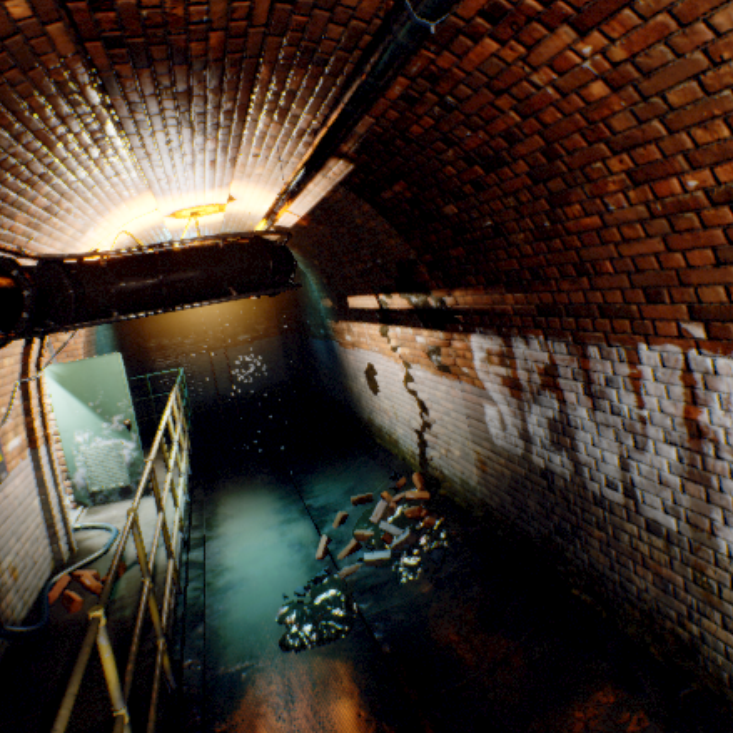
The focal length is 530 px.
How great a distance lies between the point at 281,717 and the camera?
182 inches

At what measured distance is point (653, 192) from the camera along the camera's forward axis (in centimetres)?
260

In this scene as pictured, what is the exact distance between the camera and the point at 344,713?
4.58 meters

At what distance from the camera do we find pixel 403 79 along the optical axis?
2.92m

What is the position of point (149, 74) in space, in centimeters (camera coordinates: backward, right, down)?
(-257, -111, -149)

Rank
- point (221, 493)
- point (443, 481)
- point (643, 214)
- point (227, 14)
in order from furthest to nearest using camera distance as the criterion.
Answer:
point (221, 493) → point (443, 481) → point (643, 214) → point (227, 14)

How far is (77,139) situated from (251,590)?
5403mm

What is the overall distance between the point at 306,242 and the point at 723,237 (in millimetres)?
6413

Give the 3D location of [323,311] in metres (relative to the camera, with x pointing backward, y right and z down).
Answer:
(-11.27, -0.97, -1.18)

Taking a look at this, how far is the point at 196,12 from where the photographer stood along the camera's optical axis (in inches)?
83.2

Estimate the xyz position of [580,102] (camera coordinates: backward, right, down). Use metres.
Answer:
(-2.47, 0.95, -1.20)

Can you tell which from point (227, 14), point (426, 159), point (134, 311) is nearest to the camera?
point (227, 14)

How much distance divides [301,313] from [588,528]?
34.3 ft

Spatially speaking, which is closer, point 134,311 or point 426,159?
point 426,159

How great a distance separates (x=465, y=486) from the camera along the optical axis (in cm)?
620

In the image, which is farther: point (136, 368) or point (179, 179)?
point (136, 368)

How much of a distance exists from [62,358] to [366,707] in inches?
242

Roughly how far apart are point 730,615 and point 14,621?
5352mm

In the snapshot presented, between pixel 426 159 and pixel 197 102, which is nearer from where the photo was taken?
pixel 197 102

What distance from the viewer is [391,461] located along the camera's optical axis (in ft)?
27.6

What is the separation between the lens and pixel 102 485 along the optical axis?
7.42 meters

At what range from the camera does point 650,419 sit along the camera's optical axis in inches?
131

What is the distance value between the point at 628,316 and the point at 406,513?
4.52m
